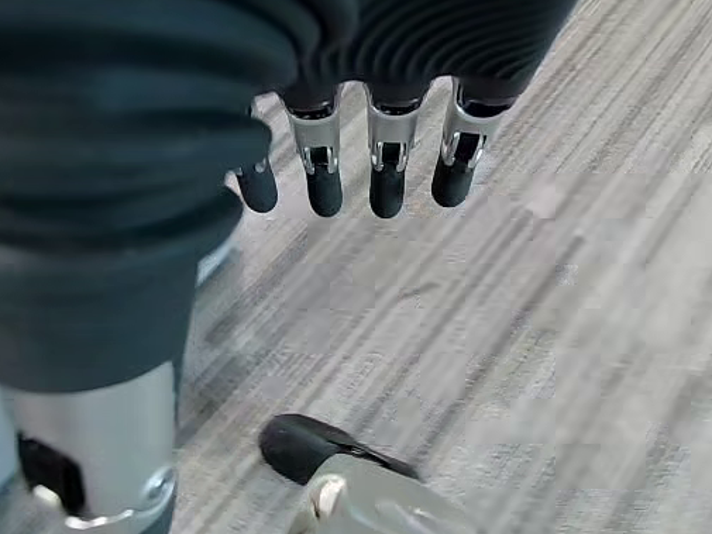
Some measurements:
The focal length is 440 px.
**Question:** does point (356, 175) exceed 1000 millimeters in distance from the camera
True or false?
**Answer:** False

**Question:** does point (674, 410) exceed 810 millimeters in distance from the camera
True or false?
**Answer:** False

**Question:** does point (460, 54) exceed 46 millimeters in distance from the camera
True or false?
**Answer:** True

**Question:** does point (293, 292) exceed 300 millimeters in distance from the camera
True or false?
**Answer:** True

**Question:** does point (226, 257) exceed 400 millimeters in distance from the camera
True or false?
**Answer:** True

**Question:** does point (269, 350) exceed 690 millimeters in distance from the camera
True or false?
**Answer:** False

